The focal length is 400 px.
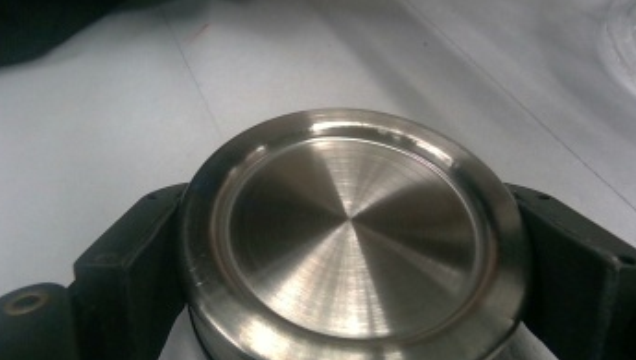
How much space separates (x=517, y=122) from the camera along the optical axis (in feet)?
0.421

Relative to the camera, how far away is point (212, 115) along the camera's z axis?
13.8 cm

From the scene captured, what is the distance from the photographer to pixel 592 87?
5.29 inches

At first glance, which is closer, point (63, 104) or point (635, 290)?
point (635, 290)

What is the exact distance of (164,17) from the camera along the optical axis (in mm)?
170

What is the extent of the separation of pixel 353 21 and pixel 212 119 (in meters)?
0.069

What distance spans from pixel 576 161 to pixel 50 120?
0.576 feet

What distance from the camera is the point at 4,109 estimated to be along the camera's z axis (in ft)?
0.483

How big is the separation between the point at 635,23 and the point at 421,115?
91 mm

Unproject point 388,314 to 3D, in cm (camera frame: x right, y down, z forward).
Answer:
(1.1, 2.2, 6.5)

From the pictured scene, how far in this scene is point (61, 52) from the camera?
0.533 feet

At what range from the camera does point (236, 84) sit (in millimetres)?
146

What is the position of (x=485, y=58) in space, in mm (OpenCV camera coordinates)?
(60, -43, 145)

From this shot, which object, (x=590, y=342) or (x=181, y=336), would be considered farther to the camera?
(x=181, y=336)

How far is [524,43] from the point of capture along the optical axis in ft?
0.483

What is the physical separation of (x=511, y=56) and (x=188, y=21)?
0.418 ft

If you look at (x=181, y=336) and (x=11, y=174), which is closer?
(x=181, y=336)
